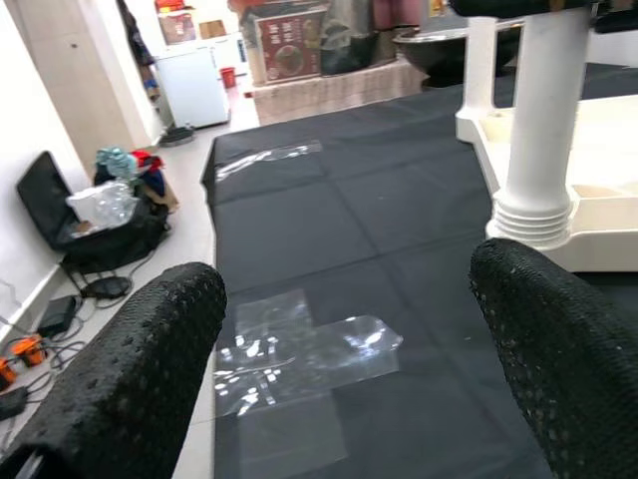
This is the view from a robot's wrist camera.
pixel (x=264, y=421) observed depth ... 0.228 metres.
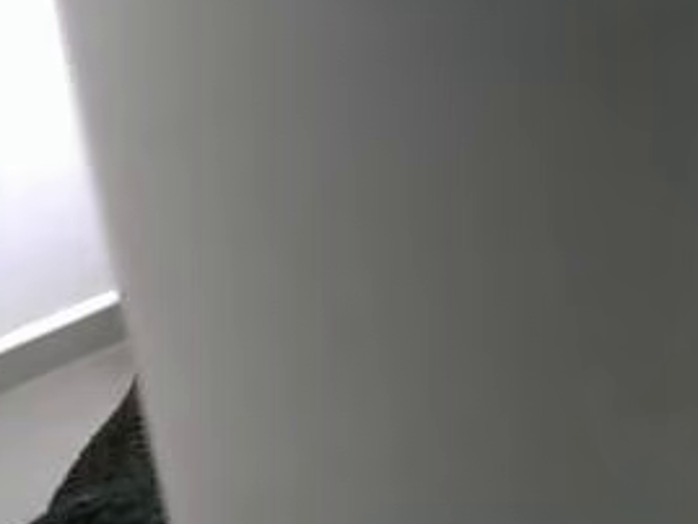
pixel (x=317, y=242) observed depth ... 0.052 metres.
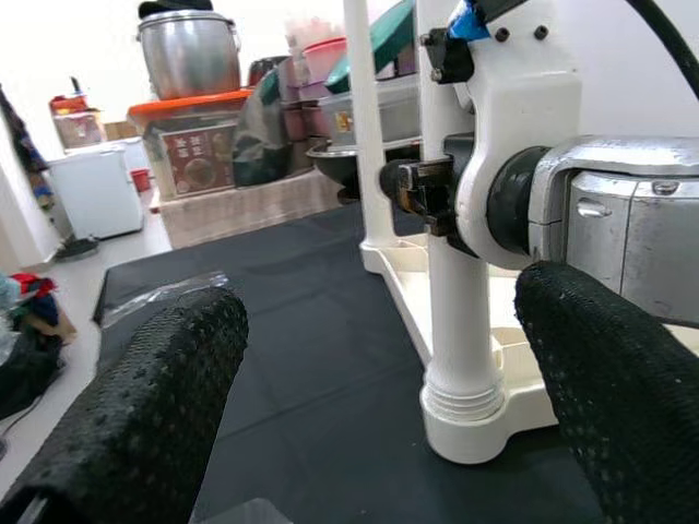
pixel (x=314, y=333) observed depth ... 0.466 metres.
